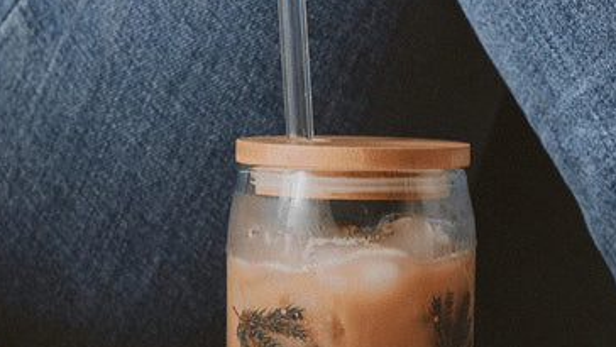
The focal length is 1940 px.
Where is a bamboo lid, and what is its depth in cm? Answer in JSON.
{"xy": [352, 154], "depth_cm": 51.6}
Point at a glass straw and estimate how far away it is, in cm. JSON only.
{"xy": [295, 48], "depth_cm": 54.5}
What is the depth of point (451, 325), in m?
0.55
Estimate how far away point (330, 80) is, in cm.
63.9
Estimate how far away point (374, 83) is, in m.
0.64
